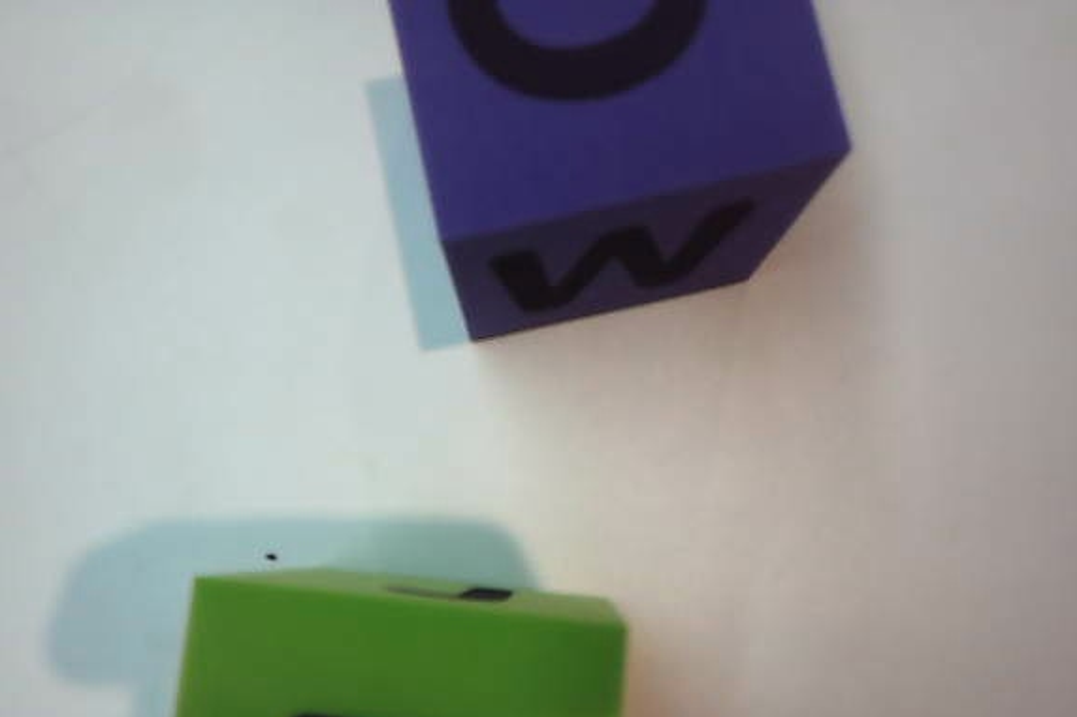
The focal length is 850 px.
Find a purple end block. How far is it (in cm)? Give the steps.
Location: (622, 149)
Edge pixels: (428, 171), (833, 84)
Span in the image = √((833 - 428)² + (171 - 84)²) = 414 px
Physical span ≈ 5.0 cm
Distance = focal length · physical span / span in the image = 850 · 5.0 / 414 = 10.3 cm
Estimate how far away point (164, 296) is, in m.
0.156
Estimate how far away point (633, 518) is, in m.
0.148
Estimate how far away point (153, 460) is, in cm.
15.3
